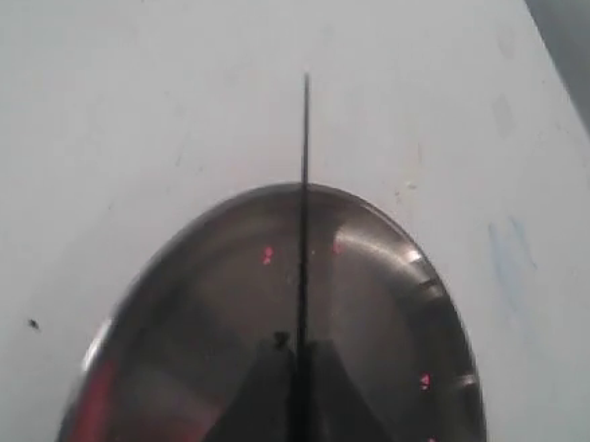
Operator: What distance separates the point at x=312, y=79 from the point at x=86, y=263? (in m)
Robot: 0.163 m
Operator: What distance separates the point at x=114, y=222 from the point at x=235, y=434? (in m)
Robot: 0.181 m
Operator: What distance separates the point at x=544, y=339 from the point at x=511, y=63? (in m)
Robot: 0.215 m
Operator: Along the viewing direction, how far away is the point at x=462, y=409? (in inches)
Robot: 15.4 in
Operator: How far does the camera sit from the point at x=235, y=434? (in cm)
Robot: 8.4 cm
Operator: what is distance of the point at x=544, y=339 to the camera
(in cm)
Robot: 50.3 cm
